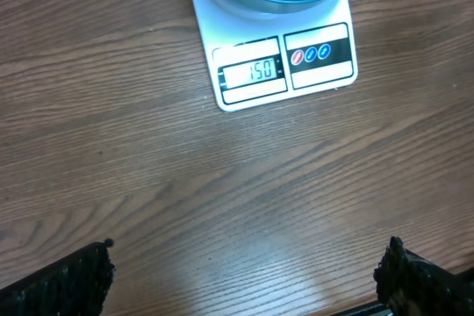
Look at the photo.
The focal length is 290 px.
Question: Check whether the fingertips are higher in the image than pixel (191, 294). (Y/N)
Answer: Y

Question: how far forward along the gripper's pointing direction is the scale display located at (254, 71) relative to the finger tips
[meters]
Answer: 0.229

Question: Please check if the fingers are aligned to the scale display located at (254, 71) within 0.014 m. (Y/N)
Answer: N

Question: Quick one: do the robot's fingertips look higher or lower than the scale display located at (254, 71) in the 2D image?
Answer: lower

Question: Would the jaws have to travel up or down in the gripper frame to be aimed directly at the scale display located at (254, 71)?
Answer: up

